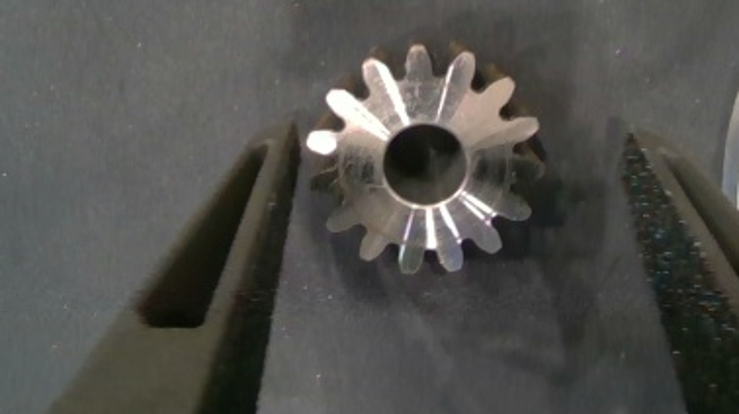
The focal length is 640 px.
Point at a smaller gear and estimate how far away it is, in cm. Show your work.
Position in the image: (431, 165)
Opposite edges: (418, 45), (427, 248)
Span in the image = sqrt((427 - 418)^2 + (248 - 45)^2) = 203 px
Actual span: about 3.9 cm
Distance from the camera = focal length * actual span / span in the image = 640 * 3.9 / 203 = 12.3 cm
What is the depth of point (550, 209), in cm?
14.5
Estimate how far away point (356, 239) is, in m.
0.15
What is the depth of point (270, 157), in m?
0.11
